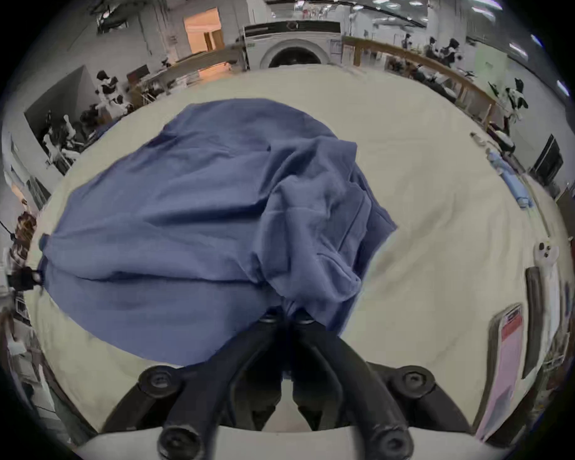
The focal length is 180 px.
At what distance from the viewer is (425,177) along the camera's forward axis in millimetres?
153

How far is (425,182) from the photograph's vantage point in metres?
0.150

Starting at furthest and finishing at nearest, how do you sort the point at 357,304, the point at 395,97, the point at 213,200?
the point at 395,97
the point at 213,200
the point at 357,304

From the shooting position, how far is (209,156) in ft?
0.525

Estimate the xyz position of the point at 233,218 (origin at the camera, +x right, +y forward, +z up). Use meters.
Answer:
(-0.042, 0.134, 0.009)

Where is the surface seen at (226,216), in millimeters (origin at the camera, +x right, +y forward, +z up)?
(-48, 134, 11)

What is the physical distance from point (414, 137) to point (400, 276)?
0.723 ft

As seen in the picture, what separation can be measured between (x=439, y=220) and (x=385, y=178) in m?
0.068

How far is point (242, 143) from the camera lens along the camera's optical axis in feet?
0.542

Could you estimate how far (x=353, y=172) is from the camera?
0.434ft

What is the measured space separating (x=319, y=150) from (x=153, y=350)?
0.204 meters

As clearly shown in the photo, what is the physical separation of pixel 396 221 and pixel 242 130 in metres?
0.177

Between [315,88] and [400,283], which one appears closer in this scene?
[400,283]

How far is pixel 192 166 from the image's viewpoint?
0.159 meters

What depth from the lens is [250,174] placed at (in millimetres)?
145

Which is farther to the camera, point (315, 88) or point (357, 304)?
point (315, 88)

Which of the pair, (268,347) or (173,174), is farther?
(173,174)

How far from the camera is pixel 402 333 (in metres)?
0.088

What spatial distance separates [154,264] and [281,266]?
0.102 metres

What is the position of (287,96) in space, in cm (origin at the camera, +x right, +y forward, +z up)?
(0.1, 27.9, 25.6)

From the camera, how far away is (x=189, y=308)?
0.341ft

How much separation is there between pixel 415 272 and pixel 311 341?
93 millimetres

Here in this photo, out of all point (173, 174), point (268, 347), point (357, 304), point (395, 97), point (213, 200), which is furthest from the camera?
point (395, 97)
